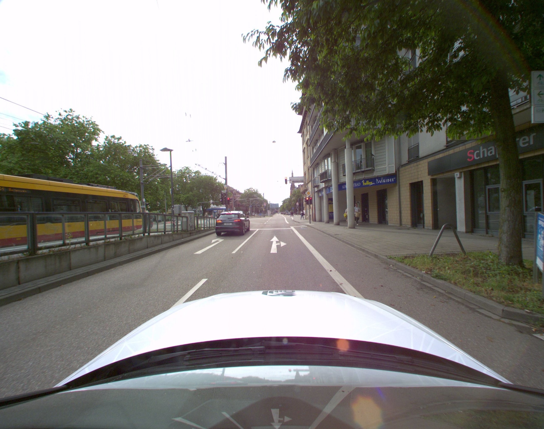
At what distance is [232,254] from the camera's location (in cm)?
747

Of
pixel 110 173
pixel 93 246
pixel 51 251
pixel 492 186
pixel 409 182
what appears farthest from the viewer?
pixel 110 173

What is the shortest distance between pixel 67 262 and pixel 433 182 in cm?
1605

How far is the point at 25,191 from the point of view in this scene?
9047mm

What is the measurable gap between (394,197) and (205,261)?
1477cm

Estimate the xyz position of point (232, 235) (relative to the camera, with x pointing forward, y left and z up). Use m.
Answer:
(13.40, 2.86, -1.47)

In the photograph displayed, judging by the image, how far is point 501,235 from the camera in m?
4.12

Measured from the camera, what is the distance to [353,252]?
24.0 ft

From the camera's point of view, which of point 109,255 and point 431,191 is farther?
point 431,191

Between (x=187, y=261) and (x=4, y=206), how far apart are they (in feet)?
37.0

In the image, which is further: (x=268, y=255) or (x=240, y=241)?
(x=240, y=241)

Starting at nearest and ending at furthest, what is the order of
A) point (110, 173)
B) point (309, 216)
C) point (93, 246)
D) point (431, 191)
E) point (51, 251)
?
point (51, 251), point (93, 246), point (431, 191), point (309, 216), point (110, 173)

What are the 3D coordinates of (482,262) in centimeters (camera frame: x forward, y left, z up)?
(429, -436, -102)

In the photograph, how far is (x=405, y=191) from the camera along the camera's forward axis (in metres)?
14.2

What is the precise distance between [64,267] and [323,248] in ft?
25.6

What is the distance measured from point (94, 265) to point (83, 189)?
9.28 metres

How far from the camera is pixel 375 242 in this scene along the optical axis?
28.0ft

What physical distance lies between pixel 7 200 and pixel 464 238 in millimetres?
21151

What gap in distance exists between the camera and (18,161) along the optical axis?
32.8 m

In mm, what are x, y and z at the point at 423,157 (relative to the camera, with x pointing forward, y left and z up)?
(12370, -8985, 3359)

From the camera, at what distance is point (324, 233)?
44.4 feet

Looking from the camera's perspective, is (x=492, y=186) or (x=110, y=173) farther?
(x=110, y=173)

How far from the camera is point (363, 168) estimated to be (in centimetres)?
1640
